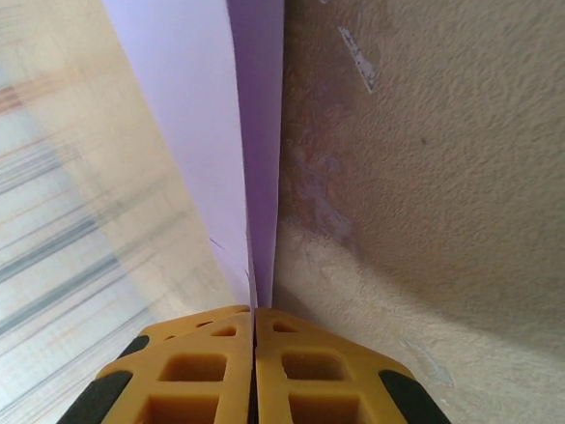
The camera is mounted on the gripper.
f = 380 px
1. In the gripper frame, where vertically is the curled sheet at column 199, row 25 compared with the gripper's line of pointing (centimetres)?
Go 6.7 cm up.
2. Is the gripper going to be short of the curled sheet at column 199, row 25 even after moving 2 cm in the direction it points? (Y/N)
Y
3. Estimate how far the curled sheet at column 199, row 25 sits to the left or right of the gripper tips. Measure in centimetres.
Best guess: 1.5 cm left.
